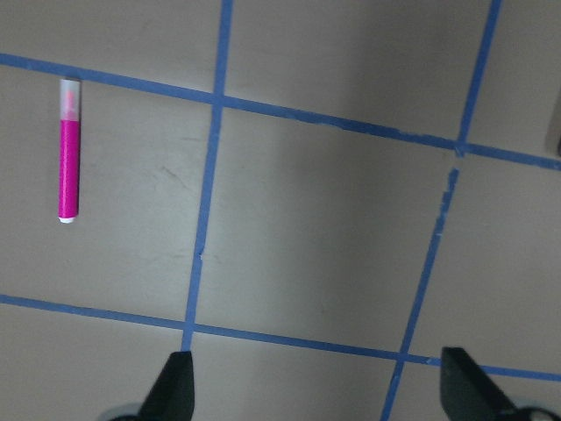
Measured from the camera, point x=273, y=89 is fifteen inches away.
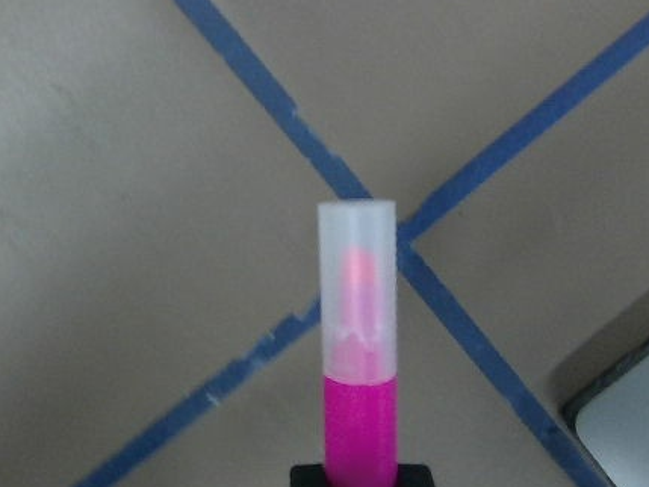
Measured from the camera, point x=562, y=331 is eleven inches away.
